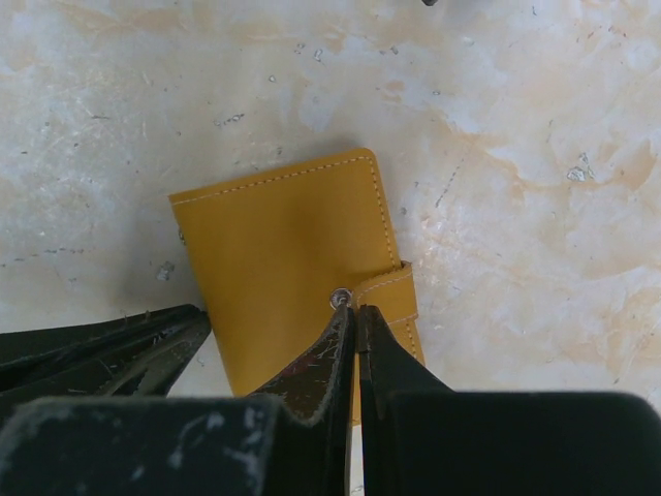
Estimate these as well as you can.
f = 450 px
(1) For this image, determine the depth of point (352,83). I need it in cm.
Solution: ~16.8 cm
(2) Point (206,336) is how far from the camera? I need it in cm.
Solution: ~18.1 cm
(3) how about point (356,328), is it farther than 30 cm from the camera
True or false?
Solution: false
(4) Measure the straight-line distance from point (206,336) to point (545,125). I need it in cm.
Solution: ~15.9 cm
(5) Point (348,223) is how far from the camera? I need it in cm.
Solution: ~17.1 cm
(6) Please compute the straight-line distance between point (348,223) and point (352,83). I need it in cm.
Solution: ~5.3 cm
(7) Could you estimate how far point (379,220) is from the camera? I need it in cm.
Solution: ~17.1 cm
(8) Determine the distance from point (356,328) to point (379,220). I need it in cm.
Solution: ~6.0 cm
